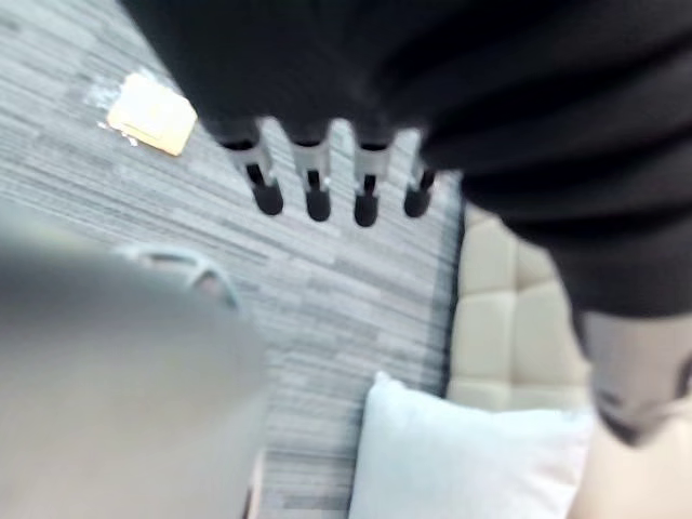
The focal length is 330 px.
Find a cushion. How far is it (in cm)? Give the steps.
Pixel: (438, 458)
Opposite edges: (360, 445), (578, 481)
Size in the image = sqrt((578 - 360)**2 + (481 - 445)**2) = 221 px
True size ~ 34.7 cm
Distance from the camera = focal length * true size / size in the image = 330 * 34.7 / 221 = 51.8 cm
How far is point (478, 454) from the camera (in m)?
0.476
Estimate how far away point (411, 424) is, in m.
0.572
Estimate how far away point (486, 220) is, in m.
0.820
